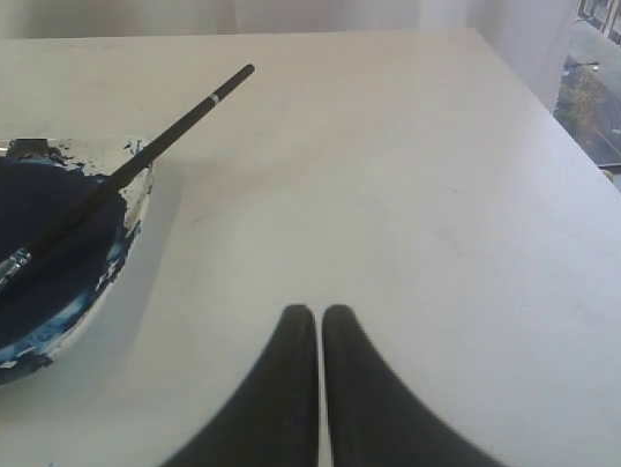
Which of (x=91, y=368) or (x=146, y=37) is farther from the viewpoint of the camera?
(x=146, y=37)

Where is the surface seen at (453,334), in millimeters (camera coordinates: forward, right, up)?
(320, 79, -56)

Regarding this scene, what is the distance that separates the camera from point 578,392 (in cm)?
29.2

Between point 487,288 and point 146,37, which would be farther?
point 146,37

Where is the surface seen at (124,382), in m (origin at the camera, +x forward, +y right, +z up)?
(0.296, -0.095, -0.075)

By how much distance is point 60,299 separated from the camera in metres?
0.327

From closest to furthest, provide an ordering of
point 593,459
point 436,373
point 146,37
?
point 593,459 → point 436,373 → point 146,37

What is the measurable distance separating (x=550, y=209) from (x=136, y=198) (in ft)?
0.946

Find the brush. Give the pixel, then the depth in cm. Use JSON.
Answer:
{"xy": [114, 182], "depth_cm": 37.3}

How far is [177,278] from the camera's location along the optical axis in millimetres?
355

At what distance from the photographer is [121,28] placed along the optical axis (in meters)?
0.736

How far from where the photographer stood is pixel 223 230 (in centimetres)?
39.1

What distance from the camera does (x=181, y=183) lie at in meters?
0.435

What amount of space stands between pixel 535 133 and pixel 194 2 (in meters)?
0.472

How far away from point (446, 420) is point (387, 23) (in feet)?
2.019

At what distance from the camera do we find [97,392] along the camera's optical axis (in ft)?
0.959

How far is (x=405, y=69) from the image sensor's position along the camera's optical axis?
1.970ft

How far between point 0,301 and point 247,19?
54.1 cm
